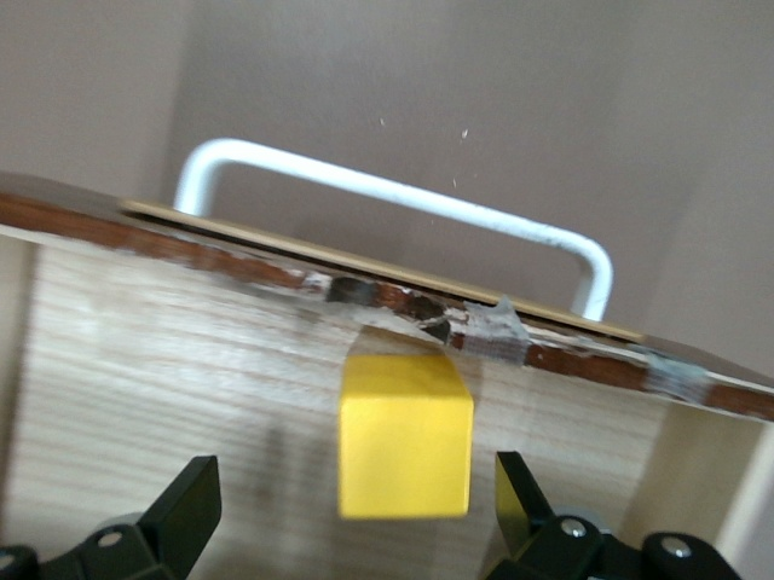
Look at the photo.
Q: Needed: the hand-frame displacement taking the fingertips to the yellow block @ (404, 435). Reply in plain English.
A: Shift 1.5 centimetres to the right, 1.6 centimetres up and 1.3 centimetres back.
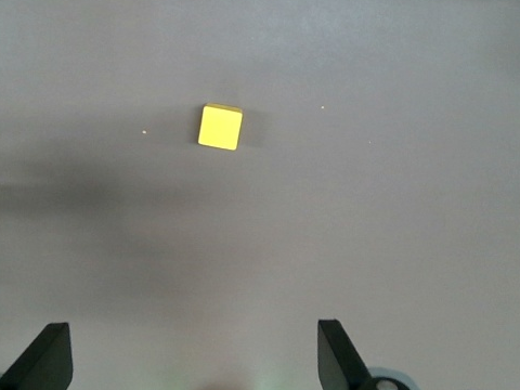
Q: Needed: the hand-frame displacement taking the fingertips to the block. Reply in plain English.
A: Shift 1.2 centimetres to the right, 7.8 centimetres up and 37.8 centimetres forward.
